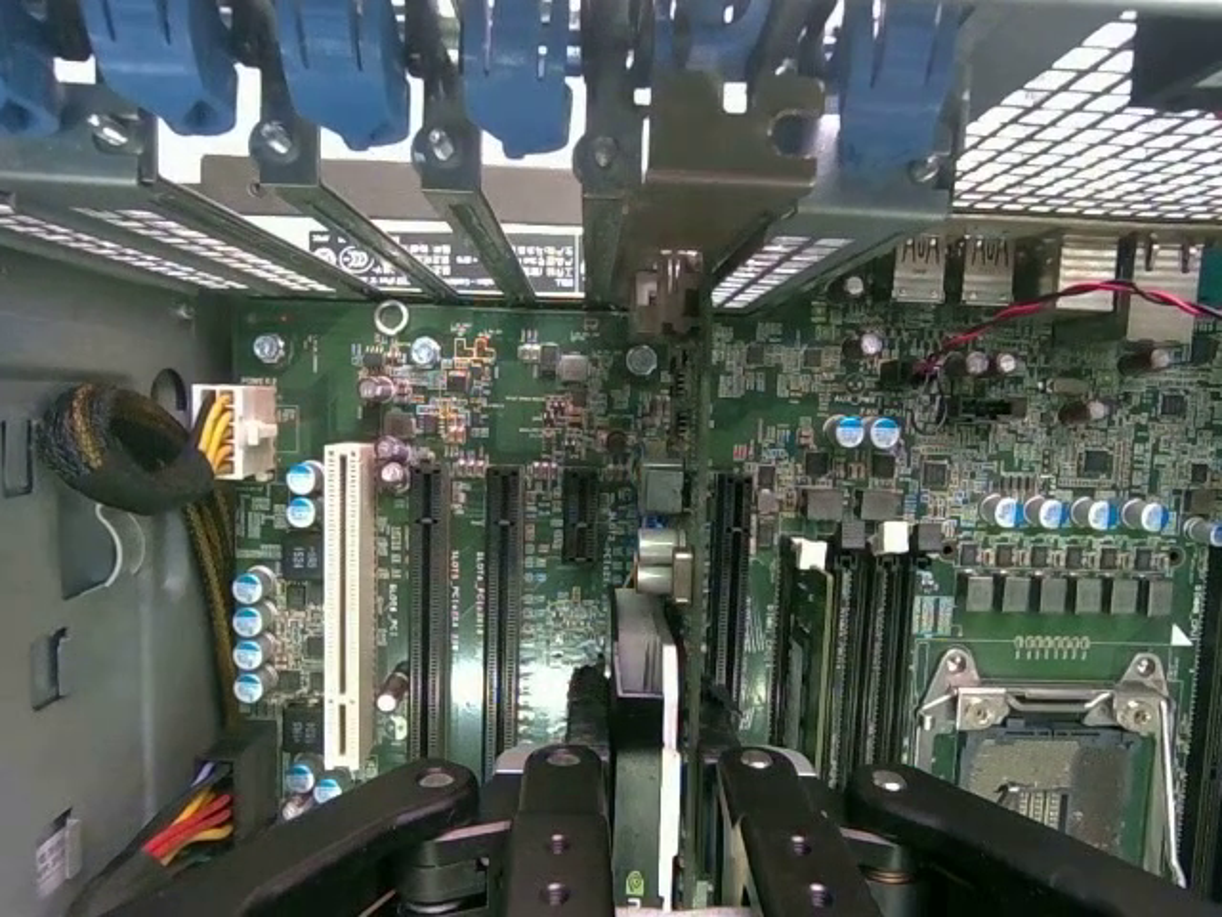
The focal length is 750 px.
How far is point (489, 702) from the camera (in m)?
0.209
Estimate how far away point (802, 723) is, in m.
0.207
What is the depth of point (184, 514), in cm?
19.3
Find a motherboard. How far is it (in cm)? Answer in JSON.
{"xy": [951, 587], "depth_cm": 21.2}
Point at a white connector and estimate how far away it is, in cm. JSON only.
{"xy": [346, 459], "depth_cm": 19.3}
